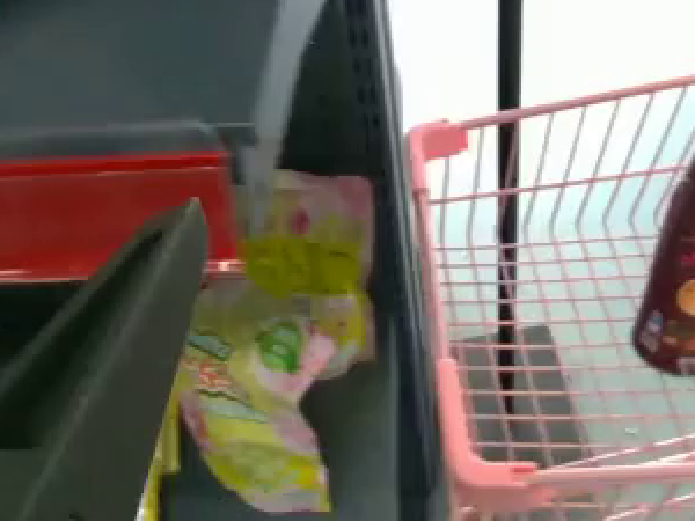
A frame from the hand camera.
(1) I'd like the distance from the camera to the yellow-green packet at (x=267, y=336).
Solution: 0.507 m
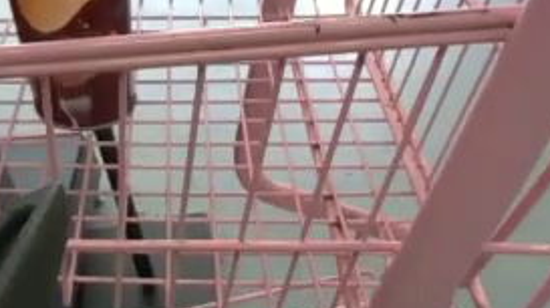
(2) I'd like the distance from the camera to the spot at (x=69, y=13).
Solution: 0.354 m
